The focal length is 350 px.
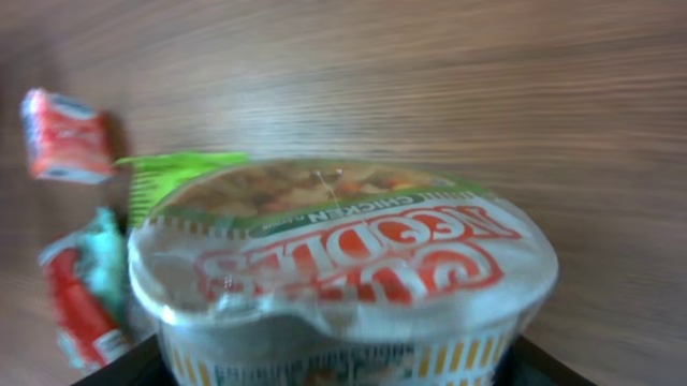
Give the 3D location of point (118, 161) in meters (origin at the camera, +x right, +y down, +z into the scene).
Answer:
(-0.199, -0.027, 0.309)

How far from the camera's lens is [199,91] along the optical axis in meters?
0.271

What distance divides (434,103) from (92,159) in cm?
28.4

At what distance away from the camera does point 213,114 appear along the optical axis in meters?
0.261

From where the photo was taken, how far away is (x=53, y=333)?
32.6 centimetres

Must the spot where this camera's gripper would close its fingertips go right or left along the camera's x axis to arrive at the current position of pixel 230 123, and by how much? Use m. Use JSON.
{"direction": "left", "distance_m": 0.080}

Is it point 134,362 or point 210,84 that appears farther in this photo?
point 210,84

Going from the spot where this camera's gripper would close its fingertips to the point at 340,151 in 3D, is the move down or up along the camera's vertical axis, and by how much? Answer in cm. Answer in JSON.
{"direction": "up", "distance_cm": 5.9}

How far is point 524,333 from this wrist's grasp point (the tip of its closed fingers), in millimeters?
107

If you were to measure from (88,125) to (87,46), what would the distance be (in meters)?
0.114

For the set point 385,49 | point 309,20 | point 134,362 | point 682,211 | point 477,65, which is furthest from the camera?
point 309,20

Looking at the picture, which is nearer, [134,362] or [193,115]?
[134,362]

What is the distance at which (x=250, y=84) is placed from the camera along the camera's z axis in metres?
0.248

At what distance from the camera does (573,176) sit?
15.4cm

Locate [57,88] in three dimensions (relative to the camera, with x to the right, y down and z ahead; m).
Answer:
(-0.309, -0.113, 0.376)

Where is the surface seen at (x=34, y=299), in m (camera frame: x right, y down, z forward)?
(-0.308, 0.109, 0.348)

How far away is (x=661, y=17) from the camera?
146 mm

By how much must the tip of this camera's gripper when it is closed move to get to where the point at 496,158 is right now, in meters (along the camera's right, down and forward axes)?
(0.076, -0.051, 0.075)

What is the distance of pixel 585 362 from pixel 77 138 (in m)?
0.375

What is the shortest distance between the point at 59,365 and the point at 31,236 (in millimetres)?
140

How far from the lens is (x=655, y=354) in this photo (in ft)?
0.446

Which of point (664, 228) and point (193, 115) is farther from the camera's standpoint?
point (193, 115)

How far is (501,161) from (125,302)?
260mm

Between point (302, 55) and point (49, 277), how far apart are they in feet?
0.791

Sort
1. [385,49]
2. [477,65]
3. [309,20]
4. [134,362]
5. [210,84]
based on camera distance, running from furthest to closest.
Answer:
[210,84] > [309,20] > [385,49] > [477,65] > [134,362]

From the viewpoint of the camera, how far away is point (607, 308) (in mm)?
144

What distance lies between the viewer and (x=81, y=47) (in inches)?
14.28
